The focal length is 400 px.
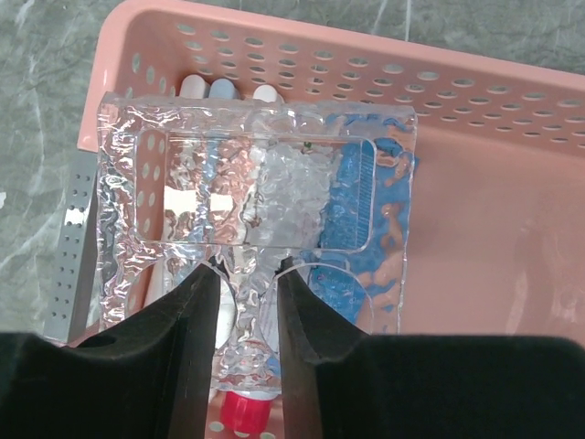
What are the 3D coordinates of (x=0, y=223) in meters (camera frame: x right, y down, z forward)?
(-0.183, 0.003, 0.233)

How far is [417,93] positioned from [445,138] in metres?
0.058

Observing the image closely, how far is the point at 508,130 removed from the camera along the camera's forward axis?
0.720ft

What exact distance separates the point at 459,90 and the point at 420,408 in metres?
0.175

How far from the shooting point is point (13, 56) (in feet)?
0.752

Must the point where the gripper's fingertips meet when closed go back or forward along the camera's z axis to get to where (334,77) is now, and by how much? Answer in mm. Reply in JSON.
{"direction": "forward", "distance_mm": 42}

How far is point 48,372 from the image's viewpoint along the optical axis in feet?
0.119

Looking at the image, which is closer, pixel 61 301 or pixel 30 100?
pixel 61 301

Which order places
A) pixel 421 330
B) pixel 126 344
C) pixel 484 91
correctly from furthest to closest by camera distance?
1. pixel 421 330
2. pixel 484 91
3. pixel 126 344

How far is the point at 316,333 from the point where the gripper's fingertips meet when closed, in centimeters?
7.2

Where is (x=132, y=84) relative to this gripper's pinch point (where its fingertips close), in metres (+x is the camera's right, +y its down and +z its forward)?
(-0.052, -0.076, 0.017)

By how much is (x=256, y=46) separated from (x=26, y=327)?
21.9 centimetres

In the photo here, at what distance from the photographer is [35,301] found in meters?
0.236

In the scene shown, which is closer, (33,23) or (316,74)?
(316,74)

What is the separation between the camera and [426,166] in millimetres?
239

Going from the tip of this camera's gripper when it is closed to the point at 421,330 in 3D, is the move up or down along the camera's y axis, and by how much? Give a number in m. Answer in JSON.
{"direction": "down", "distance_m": 0.048}

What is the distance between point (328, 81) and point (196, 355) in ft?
0.487

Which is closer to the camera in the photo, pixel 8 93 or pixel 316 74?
pixel 316 74

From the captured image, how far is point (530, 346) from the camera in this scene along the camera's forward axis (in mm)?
35

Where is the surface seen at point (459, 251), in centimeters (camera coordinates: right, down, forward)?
(9.8, 1.9, 24.2)

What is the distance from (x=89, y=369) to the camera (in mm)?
42

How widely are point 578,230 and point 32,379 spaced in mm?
283

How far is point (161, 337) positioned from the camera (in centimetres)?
7.3

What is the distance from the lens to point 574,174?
0.242m

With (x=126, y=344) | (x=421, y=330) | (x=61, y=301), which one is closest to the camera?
(x=126, y=344)

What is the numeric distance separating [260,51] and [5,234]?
0.637ft

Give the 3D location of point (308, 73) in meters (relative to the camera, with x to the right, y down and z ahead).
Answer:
(0.007, -0.070, 0.190)
